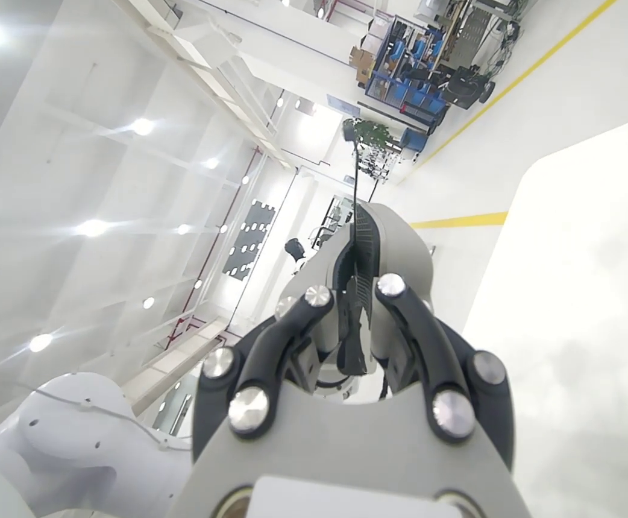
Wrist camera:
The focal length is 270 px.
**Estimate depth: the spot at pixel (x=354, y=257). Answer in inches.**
That's 4.7 in.

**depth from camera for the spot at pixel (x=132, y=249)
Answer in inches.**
The depth is 215.3 in.

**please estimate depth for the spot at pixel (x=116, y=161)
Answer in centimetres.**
It's 454.6 cm away.

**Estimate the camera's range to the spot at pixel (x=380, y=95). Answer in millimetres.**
4280 mm or so.

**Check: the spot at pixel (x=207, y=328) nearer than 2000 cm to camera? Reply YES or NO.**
YES.

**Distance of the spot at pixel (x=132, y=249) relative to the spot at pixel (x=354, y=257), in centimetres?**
That's roughly 626.5 cm.

